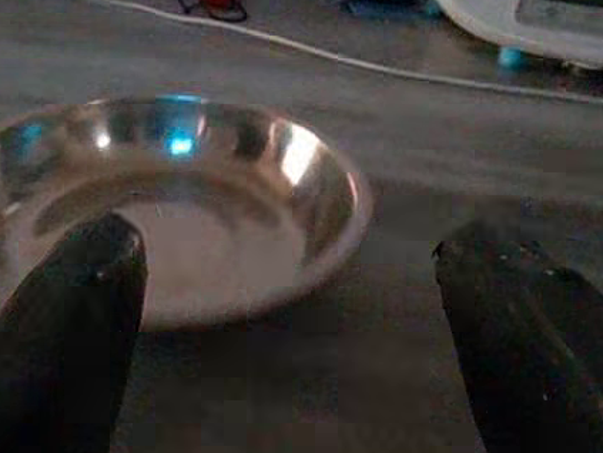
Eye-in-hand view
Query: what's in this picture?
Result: two dark gripper fingers are over a dark tabletop with a shiny metal bowl on the left, and a pale cable and part of a white object are in the background.
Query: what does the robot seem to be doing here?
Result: it seems to be reaching around the metal bowl's edge, maybe to grab it, though one photo can't confirm that.
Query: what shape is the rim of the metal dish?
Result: it's round.
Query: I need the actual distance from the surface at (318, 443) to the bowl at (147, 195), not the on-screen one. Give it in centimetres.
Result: 12.2 cm
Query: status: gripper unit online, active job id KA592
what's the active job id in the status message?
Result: it's KA592
